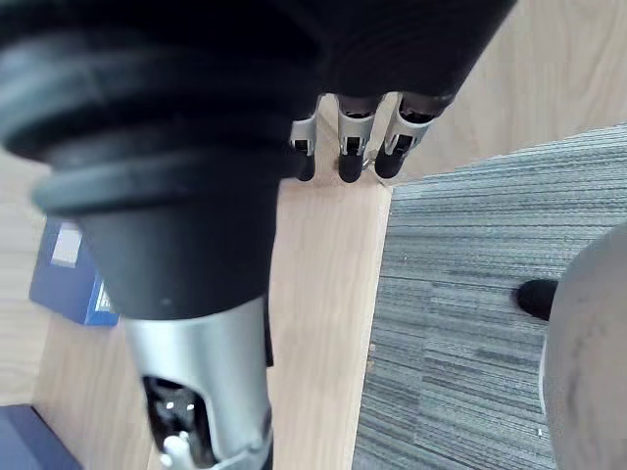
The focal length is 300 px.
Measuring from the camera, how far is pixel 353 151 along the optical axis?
16.9cm

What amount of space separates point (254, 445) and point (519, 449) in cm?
60.2

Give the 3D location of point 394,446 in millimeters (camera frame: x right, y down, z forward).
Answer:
(171, 388, 571)

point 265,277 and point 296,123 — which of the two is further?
point 296,123

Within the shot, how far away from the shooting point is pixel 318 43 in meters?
0.054

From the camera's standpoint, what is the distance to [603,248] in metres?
0.153

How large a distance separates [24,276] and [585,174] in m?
0.917

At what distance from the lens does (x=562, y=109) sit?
0.414 meters

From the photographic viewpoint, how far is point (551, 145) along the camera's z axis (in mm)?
534

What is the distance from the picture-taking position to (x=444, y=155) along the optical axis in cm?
53.0

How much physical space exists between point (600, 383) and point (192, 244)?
7.06 inches

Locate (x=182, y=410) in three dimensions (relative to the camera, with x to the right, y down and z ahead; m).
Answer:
(-0.023, 0.031, 0.056)

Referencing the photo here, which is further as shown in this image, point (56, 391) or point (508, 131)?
point (508, 131)

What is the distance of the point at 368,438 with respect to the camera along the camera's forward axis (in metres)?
0.600

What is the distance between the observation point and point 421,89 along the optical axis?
8.2 cm

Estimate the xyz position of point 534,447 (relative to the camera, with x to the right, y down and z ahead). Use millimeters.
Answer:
(358, 317, 453)

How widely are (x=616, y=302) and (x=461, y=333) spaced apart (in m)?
0.465

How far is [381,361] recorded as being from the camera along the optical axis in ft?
2.040

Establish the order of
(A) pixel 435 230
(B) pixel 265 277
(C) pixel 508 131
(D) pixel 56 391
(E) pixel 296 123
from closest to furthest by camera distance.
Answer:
1. (B) pixel 265 277
2. (E) pixel 296 123
3. (D) pixel 56 391
4. (C) pixel 508 131
5. (A) pixel 435 230

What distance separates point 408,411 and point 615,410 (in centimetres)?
52.3

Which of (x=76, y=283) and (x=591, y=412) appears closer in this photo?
(x=591, y=412)

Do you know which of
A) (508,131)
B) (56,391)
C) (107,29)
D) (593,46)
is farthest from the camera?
(508,131)

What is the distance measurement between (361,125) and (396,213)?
1.850ft
